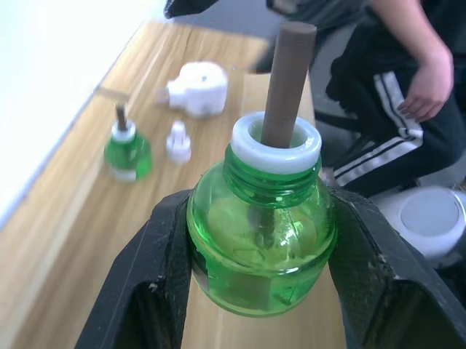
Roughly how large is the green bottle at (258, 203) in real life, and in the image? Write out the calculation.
Real span ~ 5.8 cm
Endpoints: (248, 116), (272, 315)
Span in pixels = sqrt((272 - 248)**2 + (315 - 116)**2) = 200 px
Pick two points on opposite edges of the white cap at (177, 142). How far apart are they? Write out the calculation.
Real span ~ 2.4 cm
Endpoints: (167, 142), (190, 142)
Span in pixels = 190 - 167 = 23 px
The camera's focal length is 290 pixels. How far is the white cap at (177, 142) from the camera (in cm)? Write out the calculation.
Depth = focal length * real span / span in pixels = 290 * 2.4 / 23 = 30.3 cm
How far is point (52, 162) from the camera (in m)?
0.29
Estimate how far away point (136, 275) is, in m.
0.06
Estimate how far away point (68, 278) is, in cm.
22.2
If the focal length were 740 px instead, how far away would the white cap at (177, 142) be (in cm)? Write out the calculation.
Depth = focal length * real span / span in pixels = 740 * 2.4 / 23 = 77.2 cm
